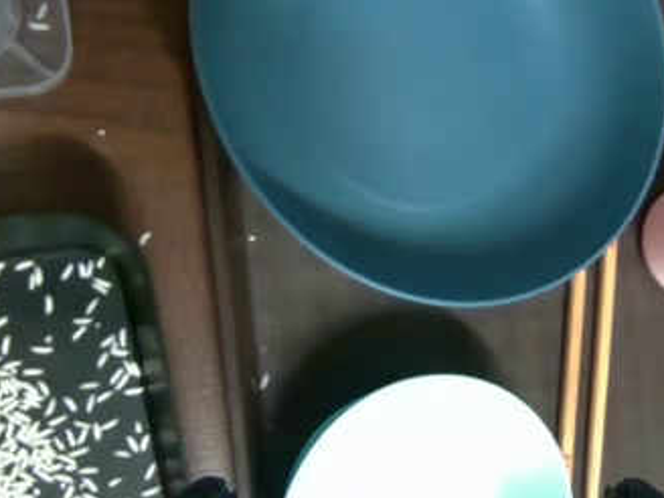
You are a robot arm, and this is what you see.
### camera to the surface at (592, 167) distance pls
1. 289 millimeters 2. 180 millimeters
1.

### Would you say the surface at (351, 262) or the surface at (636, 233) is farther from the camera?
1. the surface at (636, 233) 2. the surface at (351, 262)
1.

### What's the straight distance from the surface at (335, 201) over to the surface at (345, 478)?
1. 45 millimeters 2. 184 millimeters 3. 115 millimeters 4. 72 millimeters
3.

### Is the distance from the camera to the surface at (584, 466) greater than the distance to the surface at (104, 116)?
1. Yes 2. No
1.

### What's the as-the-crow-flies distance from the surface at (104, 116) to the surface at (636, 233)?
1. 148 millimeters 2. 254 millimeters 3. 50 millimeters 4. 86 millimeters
2.

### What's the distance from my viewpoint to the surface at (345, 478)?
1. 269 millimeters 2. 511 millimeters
1.

